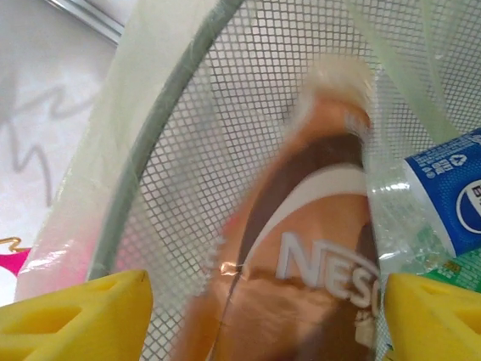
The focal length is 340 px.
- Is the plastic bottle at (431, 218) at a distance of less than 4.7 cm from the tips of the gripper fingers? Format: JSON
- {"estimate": false}
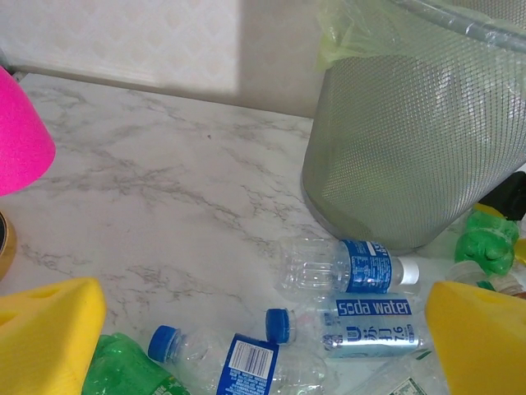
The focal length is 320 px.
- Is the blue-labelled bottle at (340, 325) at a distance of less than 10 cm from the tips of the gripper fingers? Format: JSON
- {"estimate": false}
